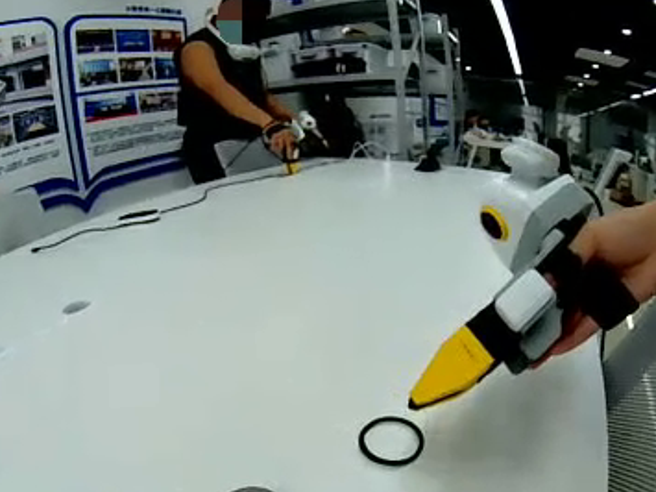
The distance between the camera and the spot at pixel [318, 189] comes out to 108.4 cm.
The 3D distance between the spot at pixel [296, 78] and the spot at pixel [12, 230] comes to 215.9 cm.
The distance from the camera to the spot at pixel [296, 78] is 255.9 cm.
The distance from the spot at pixel [429, 74] to the spot at pixel [141, 270] is 331.3 cm.
The segment joining the spot at pixel [461, 309] and the spot at pixel [318, 189] has a length of 72.5 cm.
Between the spot at pixel [400, 487] and the spot at pixel [429, 74], the one that lies farther from the camera is the spot at pixel [429, 74].
From the viewpoint of this photo, the spot at pixel [12, 230] is 81.9 cm away.
